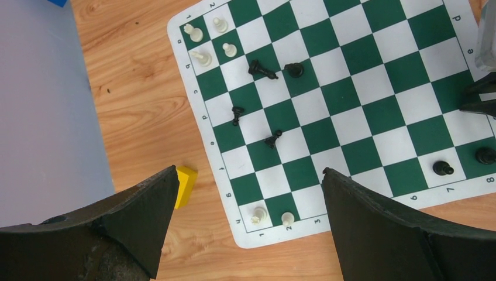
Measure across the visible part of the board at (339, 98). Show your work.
Physical span ≈ 32.2 cm
Edges: (200, 131), (475, 66)
Span in pixels = sqrt((475 - 200)^2 + (131 - 66)^2) = 283 px
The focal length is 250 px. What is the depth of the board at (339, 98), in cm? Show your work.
Depth = focal length * physical span / span in pixels = 250 * 32.2 / 283 = 28.4 cm
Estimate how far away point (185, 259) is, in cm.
36.2
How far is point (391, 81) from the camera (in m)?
0.282
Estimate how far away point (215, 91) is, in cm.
33.8
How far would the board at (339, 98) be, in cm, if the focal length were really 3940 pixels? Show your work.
Depth = focal length * physical span / span in pixels = 3940 * 32.2 / 283 = 448.3 cm
